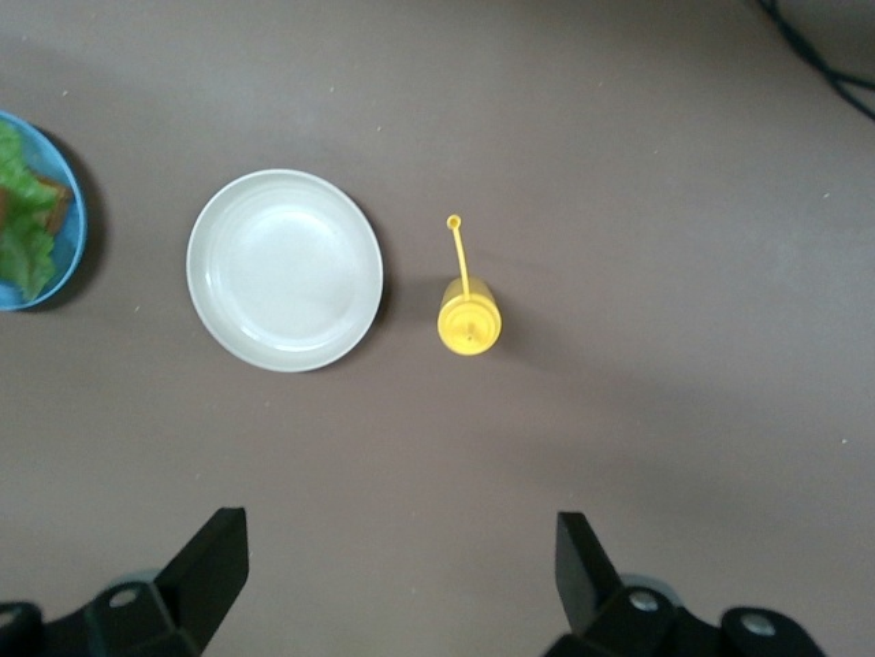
L/R offset from the gripper to the yellow squeeze bottle seen at [469, 320] - right: 3 cm
forward gap from the gripper tips along the approach axis to the yellow squeeze bottle seen at [469, 320] - 23 cm
Image vertical correction to aim the jaws at the yellow squeeze bottle seen at [469, 320] - up
